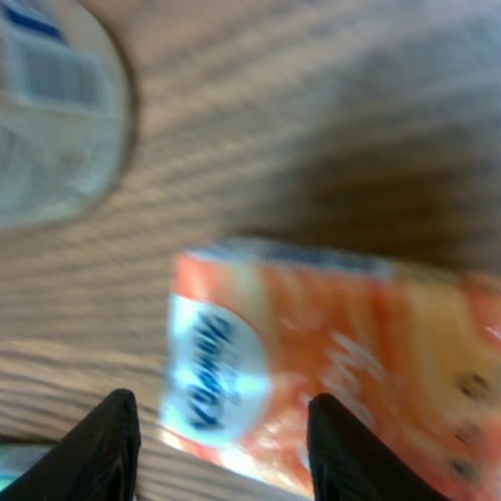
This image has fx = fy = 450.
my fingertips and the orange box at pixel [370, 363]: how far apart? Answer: 3.2 cm
